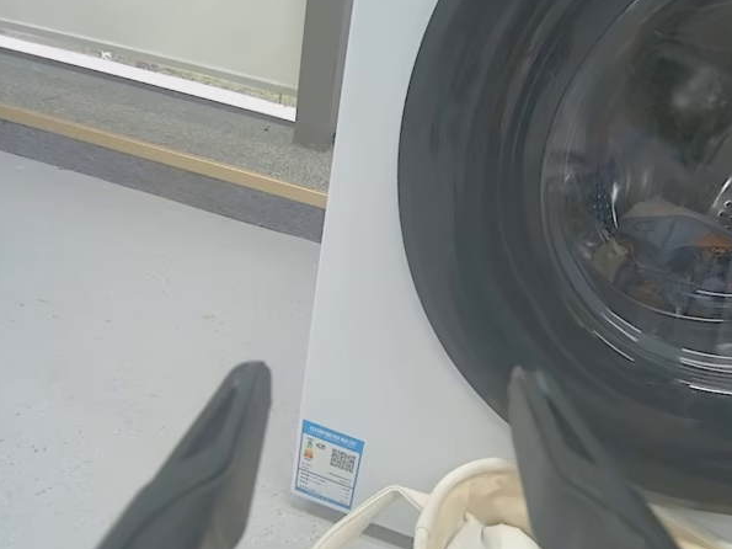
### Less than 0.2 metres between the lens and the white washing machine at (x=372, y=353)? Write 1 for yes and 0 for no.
0

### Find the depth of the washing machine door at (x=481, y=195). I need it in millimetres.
421 millimetres, roughly.

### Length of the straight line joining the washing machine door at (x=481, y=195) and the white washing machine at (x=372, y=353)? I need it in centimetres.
19.1 centimetres or so.

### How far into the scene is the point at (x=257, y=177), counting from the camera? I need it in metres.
The camera is 1.229 metres from the point at (x=257, y=177).

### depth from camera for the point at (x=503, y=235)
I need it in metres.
Roughly 0.433 metres.

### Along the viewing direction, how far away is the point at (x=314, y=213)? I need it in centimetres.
Close to 123.7 centimetres.

